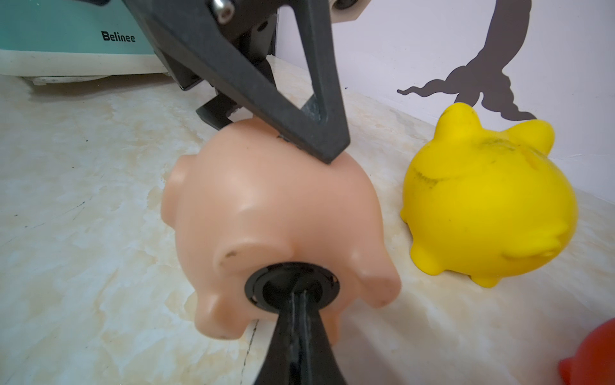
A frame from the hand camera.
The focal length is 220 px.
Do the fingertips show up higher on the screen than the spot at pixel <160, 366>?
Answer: yes
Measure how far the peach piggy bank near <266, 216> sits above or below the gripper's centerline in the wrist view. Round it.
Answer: 0.04 meters up
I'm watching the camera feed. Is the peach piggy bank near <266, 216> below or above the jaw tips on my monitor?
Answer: above
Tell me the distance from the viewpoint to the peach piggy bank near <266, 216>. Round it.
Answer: 0.08 meters
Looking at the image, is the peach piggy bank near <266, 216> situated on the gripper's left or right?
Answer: left
